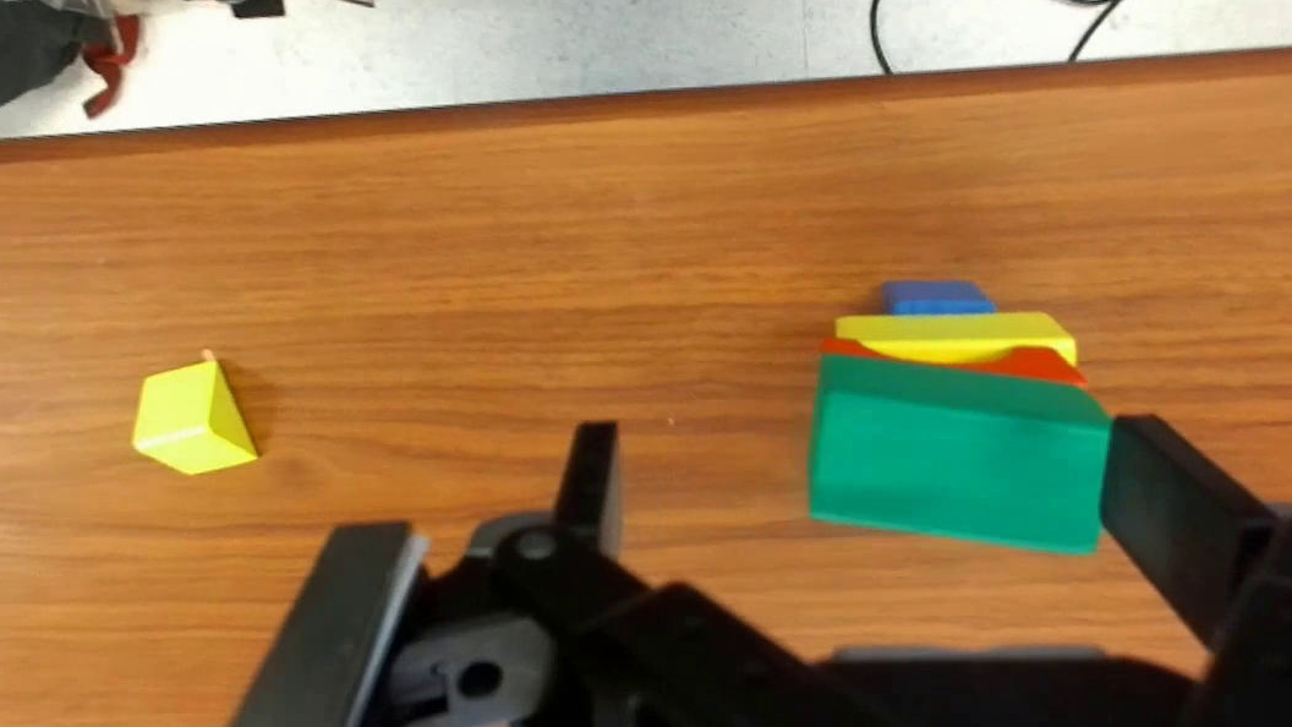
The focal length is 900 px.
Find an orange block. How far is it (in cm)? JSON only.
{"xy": [1028, 361], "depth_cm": 22.6}
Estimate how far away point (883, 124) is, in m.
0.287
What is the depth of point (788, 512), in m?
0.321
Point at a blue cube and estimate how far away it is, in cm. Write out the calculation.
Pixel: (914, 298)
Edge pixels: (883, 298), (987, 298)
Size in the image = 987 - 883 = 104 px
Real size ≈ 3.1 cm
Distance = focal length · real size / size in the image = 900 · 3.1 / 104 = 26.8 cm
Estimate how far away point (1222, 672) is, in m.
0.084
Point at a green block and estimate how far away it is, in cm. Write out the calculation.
Pixel: (957, 453)
Edge pixels: (948, 536), (970, 372)
Size in the image = √((970 - 948)² + (536 - 372)²) = 165 px
Real size ≈ 3.8 cm
Distance = focal length · real size / size in the image = 900 · 3.8 / 165 = 20.7 cm
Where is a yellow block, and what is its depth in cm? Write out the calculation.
Pixel: (191, 432)
Edge pixels: (175, 370), (201, 473)
Size in the image = √((201 - 175)² + (473 - 370)²) = 106 px
Real size ≈ 3.9 cm
Distance = focal length · real size / size in the image = 900 · 3.9 / 106 = 33.1 cm
